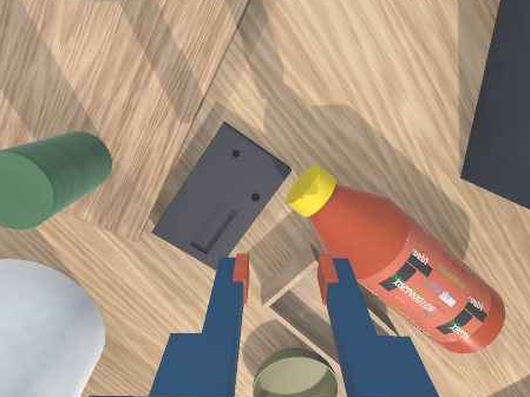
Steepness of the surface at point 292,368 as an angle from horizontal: 0°
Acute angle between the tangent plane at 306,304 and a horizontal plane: 0°
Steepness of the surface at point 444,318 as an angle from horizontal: 12°
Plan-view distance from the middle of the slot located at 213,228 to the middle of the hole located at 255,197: 4 cm
